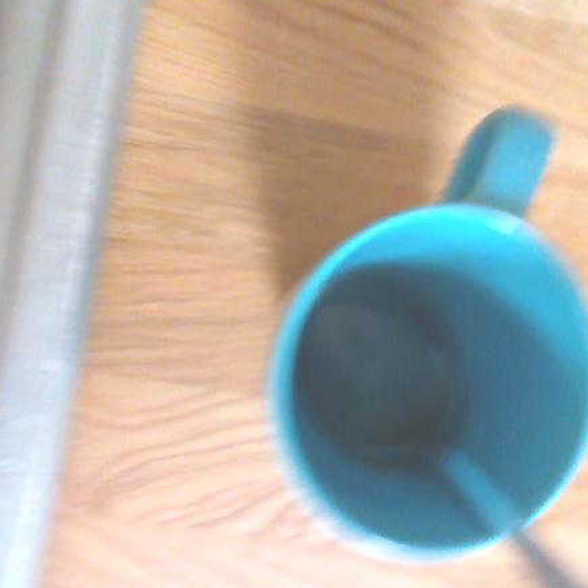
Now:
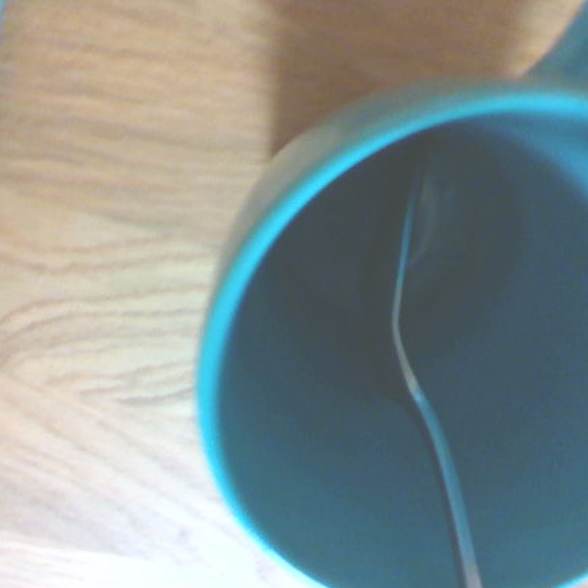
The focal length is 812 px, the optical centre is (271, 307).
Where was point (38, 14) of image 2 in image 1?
[119, 255]
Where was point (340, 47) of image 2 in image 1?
[312, 249]
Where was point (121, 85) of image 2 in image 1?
[175, 291]
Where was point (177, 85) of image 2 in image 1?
[211, 286]
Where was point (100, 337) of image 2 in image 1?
[171, 476]
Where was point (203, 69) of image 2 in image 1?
[227, 274]
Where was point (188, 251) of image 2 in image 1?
[229, 400]
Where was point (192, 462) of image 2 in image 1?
[250, 574]
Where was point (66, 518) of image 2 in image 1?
out of view
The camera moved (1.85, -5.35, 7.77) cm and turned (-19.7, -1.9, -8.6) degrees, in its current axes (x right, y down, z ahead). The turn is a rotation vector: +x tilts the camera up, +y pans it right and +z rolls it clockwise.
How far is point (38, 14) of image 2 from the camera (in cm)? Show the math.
In image 1: (119, 255)
Lens distortion: small
Corrected for the turn = (119, 255) rotated by (19.7, 1.9, 8.6) degrees = (167, -65)
Disparity in x = 167 − 38 = 129 px
Pixels from centre = 167 − 271 = -104 px
Depth = (focal length × move right − pixels from centre × move ahead) ÷ disparity = (812 × 1.85 − (-104) × 7.77) ÷ 129 = (1502.2 − (-808.08)) ÷ 129 = 2310.28 ÷ 129 = 17.9 cm
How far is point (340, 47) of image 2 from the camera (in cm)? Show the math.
In image 1: (312, 249)
Lens distortion: small
Corrected for the turn = (312, 249) rotated by (19.7, 1.9, 8.6) degrees = (375, -40)
Disparity in y = -40 − 47 = -87 px
Pixels from centre = -40 − 307 = -347 px
Depth = (focal length × move down − pixels from centre × move ahead) ÷ disparity = (812 × (-5.35) − (-347) × 7.77) ÷ (-87) = (-4344.2 − (-2696.19)) ÷ (-87) = -1648.01 ÷ (-87) = 18.9 cm
